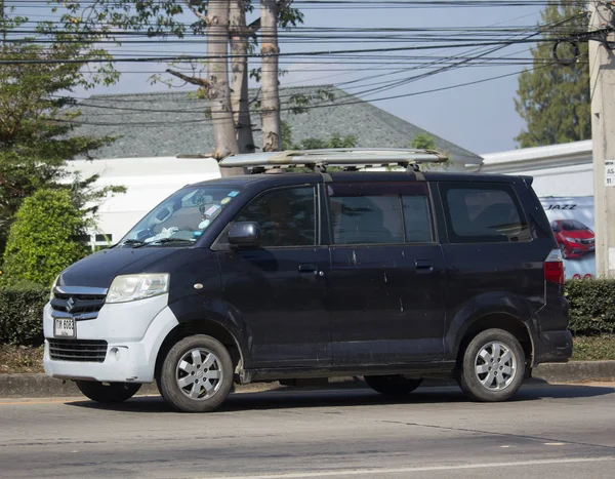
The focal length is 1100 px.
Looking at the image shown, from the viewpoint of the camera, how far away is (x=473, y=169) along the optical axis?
47.1m

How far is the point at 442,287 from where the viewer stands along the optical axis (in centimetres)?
1039

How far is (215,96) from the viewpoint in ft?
61.9

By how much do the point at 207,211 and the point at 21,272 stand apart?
29.7 feet

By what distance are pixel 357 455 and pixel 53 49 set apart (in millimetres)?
21874

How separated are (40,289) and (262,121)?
21.0 ft

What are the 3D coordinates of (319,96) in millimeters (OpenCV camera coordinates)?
(243, -2936, 22734)

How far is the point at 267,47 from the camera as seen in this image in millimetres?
18812

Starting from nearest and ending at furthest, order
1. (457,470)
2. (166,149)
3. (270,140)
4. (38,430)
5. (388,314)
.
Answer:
(457,470) < (38,430) < (388,314) < (270,140) < (166,149)

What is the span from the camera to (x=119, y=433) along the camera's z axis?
8.40 metres

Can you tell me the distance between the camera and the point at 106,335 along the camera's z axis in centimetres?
934

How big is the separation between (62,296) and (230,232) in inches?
63.1

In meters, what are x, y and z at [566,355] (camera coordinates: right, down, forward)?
(2.56, 1.15, 10.91)

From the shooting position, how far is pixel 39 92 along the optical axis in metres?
27.4

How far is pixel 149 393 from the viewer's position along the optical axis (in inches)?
470

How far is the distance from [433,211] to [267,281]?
1.89m

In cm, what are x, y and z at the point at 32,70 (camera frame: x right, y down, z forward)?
(-682, -419, 2736)

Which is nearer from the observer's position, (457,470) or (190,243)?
(457,470)

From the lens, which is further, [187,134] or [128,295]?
[187,134]

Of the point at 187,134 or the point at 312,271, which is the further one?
the point at 187,134

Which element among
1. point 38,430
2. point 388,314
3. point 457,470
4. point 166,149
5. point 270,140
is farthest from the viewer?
point 166,149

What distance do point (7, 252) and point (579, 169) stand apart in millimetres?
24679

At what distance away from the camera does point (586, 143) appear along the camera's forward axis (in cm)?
3838
